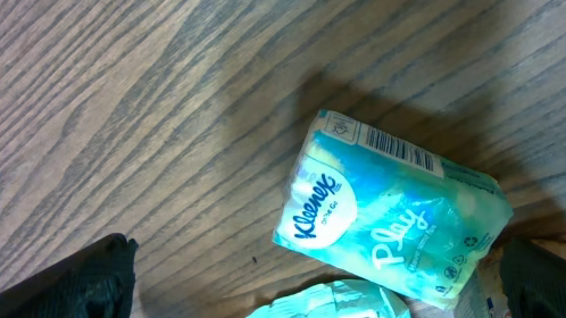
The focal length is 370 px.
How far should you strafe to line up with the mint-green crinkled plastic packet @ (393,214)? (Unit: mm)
Roughly 23 mm right for the mint-green crinkled plastic packet @ (393,214).

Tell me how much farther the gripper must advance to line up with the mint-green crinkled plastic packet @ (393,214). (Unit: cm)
About 3.1 cm, forward only.

